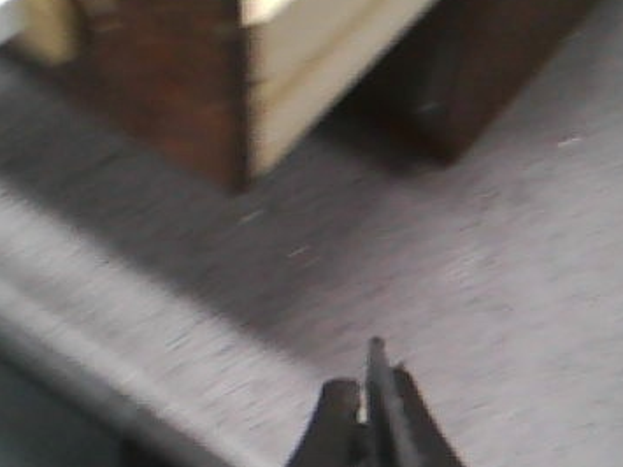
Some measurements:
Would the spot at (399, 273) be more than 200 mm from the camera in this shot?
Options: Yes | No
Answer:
Yes
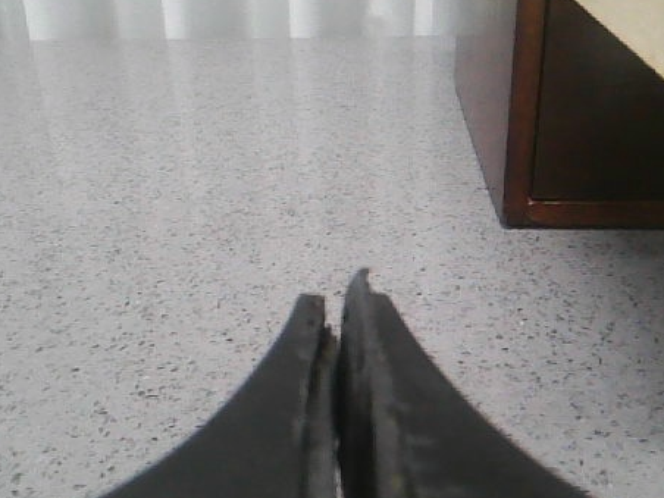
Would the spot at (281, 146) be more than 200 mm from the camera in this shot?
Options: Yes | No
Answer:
Yes
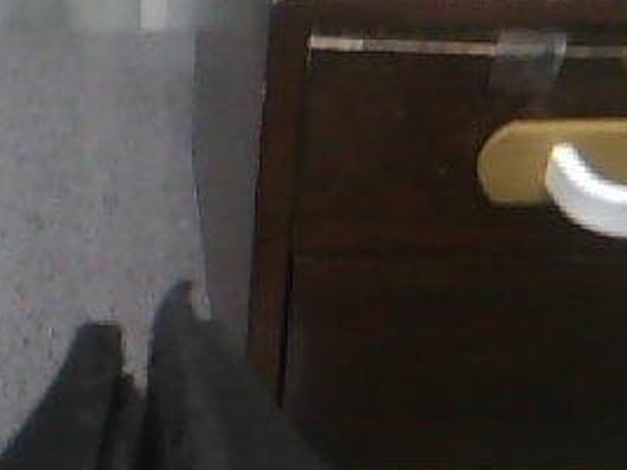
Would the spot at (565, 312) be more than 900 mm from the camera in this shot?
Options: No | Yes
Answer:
No
